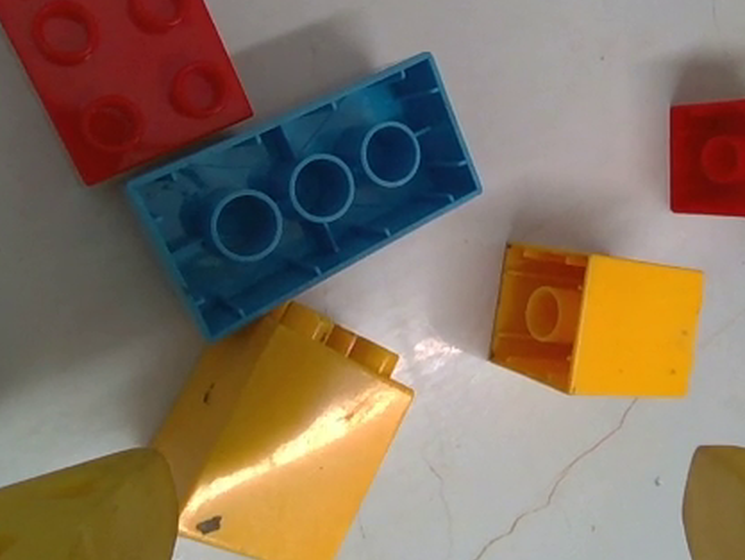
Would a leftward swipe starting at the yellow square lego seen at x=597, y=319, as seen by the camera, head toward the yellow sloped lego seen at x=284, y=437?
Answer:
Yes.
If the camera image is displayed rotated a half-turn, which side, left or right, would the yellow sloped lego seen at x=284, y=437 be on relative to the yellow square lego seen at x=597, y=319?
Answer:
Right.
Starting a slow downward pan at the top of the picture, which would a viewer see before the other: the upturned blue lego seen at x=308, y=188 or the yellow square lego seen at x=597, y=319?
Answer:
The upturned blue lego.
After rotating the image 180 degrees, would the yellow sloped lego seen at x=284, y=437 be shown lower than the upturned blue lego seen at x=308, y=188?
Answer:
No.
